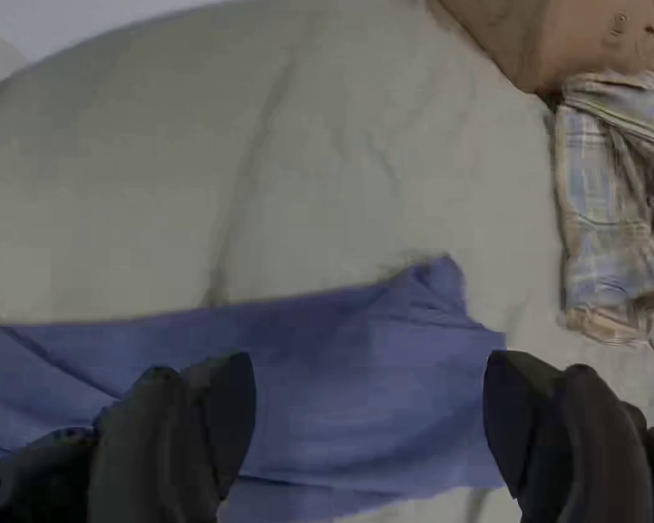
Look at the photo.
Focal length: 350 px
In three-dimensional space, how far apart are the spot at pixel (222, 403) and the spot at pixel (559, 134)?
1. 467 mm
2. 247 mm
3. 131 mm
1.
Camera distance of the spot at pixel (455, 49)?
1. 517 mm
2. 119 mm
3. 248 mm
1.
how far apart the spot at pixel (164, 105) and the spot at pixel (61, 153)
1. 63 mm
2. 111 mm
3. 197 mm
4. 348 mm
3.
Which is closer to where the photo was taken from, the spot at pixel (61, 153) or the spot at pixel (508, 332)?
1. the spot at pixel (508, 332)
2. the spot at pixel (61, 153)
1.
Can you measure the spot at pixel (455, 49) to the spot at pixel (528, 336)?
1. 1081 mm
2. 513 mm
2.
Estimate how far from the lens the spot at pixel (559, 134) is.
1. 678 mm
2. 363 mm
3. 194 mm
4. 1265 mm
2.
